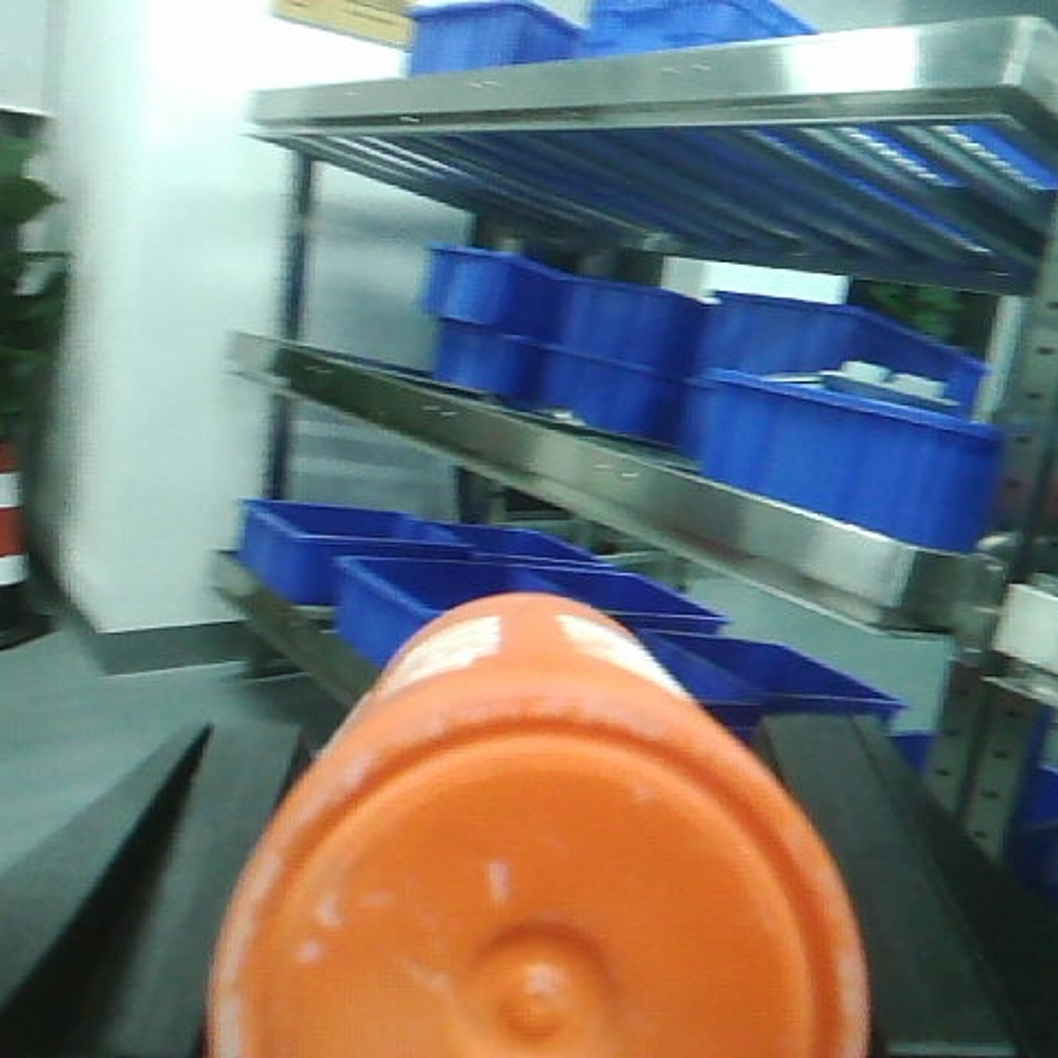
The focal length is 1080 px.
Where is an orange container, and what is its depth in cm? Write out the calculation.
Position in the image: (538, 904)
Edges: (270, 825), (812, 825)
Size in the image = 812 - 270 = 542 px
True size ≈ 4.0 cm
Distance from the camera = focal length * true size / size in the image = 1080 * 4.0 / 542 = 8.0 cm
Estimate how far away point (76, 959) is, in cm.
7.8
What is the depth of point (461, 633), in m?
0.121
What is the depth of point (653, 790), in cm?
8.0
